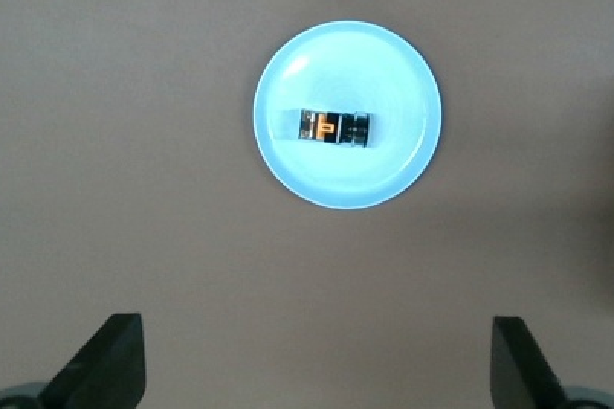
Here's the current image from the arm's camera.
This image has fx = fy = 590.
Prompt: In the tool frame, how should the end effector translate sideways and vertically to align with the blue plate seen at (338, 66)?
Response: Left 7 millimetres, up 83 millimetres.

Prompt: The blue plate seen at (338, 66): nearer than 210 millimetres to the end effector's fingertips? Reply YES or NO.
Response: NO.

